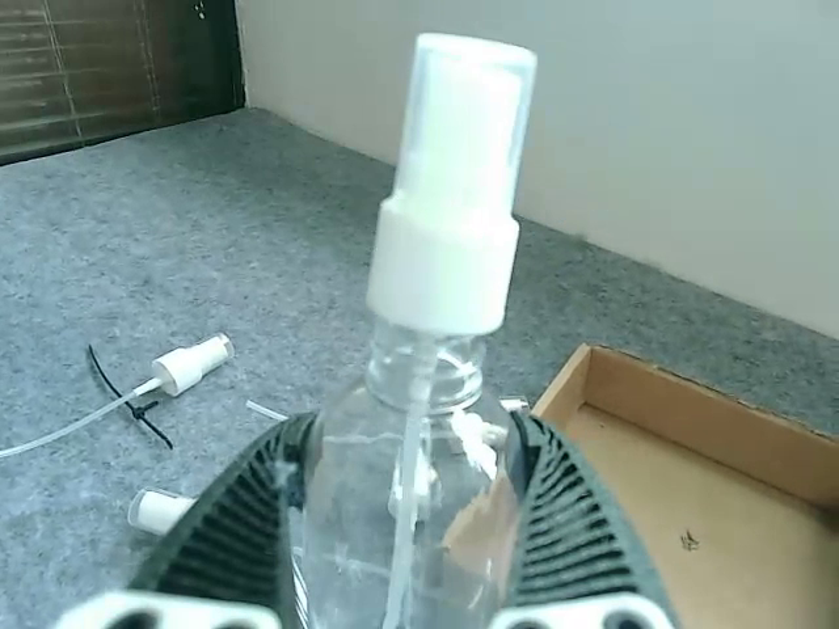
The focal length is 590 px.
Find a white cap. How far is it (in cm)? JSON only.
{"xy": [447, 236], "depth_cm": 8.7}
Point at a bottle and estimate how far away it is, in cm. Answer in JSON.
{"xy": [414, 477], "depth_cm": 10.1}
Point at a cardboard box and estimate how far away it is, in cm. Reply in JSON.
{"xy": [726, 488], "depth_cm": 30.0}
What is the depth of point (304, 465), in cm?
10.7
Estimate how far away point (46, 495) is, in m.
0.275
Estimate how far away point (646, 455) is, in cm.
31.4
